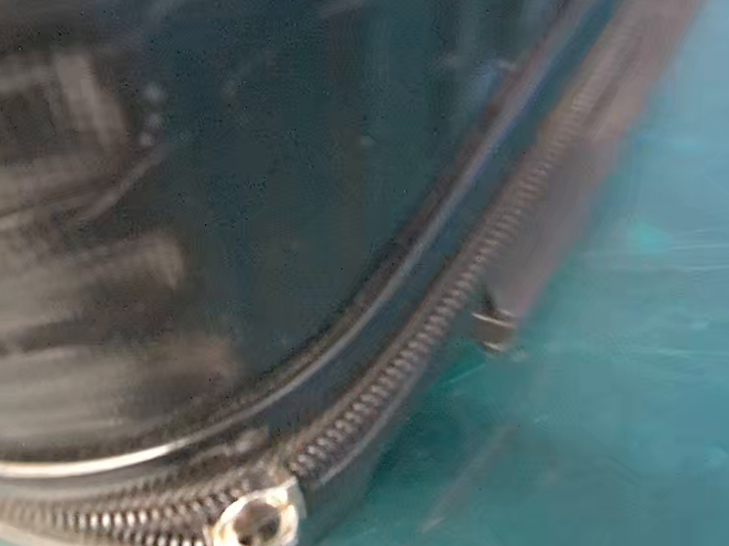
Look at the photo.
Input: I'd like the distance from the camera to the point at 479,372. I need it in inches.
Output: 9.3
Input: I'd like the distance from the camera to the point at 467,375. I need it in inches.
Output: 9.3
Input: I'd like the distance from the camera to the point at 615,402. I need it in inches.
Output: 9.2
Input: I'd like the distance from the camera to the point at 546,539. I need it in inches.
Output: 8.3
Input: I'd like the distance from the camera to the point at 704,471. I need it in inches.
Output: 8.8
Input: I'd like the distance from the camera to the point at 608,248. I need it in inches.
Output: 10.2
